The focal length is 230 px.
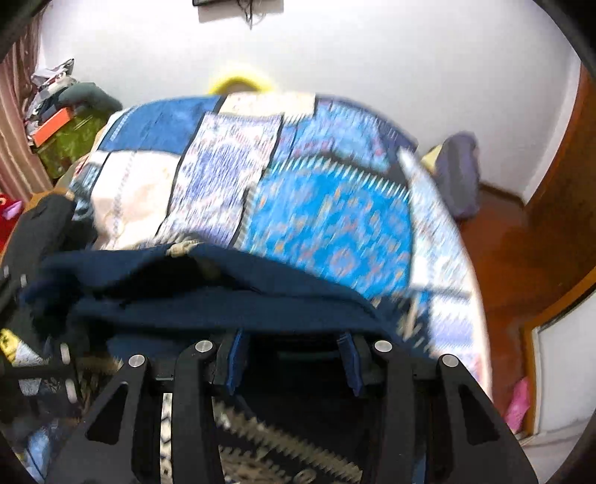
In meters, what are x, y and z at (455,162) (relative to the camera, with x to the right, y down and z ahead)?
(0.831, -0.423, 0.885)

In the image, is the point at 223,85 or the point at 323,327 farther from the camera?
the point at 223,85

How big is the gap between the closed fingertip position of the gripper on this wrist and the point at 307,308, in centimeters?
3.0

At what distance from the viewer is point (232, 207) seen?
28.5 centimetres

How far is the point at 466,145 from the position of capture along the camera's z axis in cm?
83.5

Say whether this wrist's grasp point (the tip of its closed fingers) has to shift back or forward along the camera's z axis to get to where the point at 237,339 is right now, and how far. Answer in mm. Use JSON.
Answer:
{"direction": "back", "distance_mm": 48}

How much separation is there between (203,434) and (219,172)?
0.370 m

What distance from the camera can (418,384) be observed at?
0.196ft

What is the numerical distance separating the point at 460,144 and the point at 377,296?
112.7cm

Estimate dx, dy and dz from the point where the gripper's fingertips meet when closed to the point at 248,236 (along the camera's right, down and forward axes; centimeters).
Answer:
(-5.1, -4.8, 14.0)

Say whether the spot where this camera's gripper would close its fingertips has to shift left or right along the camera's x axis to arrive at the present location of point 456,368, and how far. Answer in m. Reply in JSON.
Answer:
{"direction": "right", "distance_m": 0.055}

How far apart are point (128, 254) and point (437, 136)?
1408 millimetres

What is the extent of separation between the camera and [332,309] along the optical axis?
0.100 m

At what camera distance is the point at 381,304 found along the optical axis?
0.829 ft

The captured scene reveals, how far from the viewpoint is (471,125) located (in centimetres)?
85.6

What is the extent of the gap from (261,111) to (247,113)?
1.19 inches

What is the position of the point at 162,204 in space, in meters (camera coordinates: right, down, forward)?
(-0.217, -0.070, 0.341)

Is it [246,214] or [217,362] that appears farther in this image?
[246,214]

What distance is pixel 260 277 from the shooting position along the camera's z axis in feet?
0.372

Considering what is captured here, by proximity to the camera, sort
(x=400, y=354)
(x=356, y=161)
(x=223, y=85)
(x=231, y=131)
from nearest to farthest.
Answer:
(x=400, y=354) → (x=356, y=161) → (x=231, y=131) → (x=223, y=85)

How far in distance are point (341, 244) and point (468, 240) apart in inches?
41.31

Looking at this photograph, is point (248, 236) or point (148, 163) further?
point (148, 163)

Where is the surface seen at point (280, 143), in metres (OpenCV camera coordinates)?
(-0.017, -0.173, 0.360)

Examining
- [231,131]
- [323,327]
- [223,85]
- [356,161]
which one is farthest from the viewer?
[223,85]

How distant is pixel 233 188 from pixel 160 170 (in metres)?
0.157

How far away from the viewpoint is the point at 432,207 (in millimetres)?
313

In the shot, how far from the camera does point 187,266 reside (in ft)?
0.367
